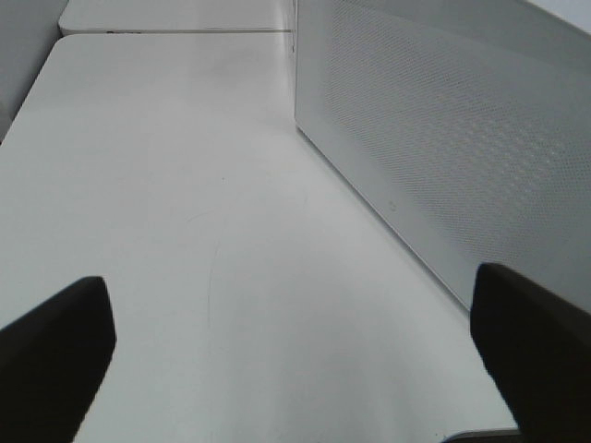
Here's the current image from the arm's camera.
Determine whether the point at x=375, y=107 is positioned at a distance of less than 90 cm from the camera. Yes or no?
yes
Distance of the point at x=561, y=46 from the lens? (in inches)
Its depth is about 8.9 in.
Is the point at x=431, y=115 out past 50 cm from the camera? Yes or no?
no
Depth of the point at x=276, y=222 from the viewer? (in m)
About 0.429 m from the camera.
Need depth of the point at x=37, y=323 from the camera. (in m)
Somewhere near 0.093 m.
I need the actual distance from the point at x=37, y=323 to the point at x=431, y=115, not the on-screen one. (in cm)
approx 28.7 cm
